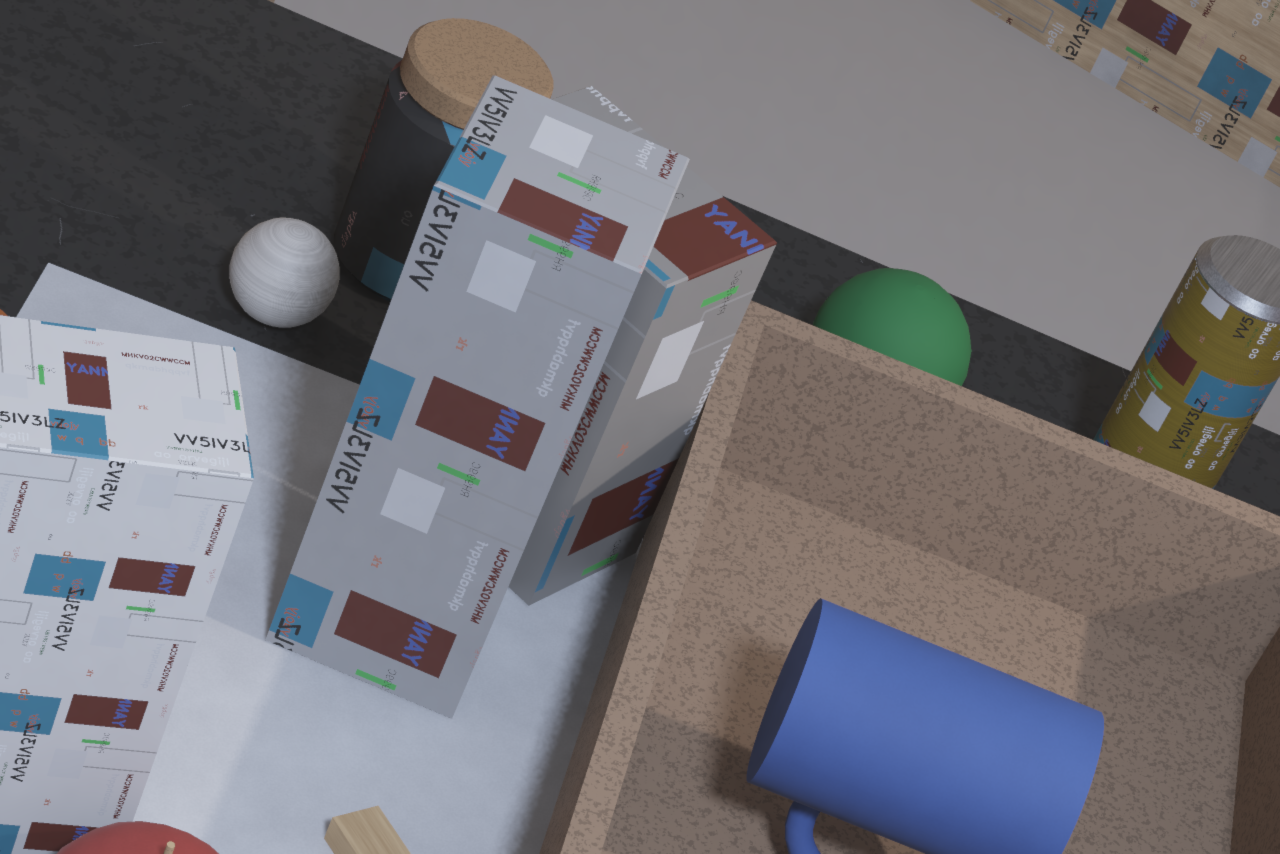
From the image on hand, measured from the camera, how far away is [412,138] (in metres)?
1.335

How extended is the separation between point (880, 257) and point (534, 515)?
209.3cm

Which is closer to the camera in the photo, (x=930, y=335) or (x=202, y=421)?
(x=202, y=421)

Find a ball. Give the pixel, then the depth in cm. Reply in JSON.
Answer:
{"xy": [284, 272], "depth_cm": 131.8}

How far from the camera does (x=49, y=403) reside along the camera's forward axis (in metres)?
0.973

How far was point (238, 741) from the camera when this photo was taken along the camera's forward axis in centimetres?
117.2

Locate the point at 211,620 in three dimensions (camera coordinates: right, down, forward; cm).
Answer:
(-15.1, 6.8, 121.2)

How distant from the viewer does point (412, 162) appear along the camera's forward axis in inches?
52.73

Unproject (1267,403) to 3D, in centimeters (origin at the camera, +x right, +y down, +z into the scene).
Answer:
(59.4, -2.2, 325.4)

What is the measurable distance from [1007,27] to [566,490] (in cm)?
246.6

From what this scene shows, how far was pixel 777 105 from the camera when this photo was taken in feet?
11.033

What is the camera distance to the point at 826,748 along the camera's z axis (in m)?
1.143

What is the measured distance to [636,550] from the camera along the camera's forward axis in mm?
1314

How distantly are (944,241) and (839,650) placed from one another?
2.158 meters

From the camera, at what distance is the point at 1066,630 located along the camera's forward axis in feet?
4.476

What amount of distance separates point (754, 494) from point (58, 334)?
1.405ft

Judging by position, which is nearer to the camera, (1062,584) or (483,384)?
(483,384)

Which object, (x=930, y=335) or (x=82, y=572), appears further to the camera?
(x=930, y=335)

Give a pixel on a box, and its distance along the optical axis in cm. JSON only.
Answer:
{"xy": [473, 392], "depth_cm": 113.1}
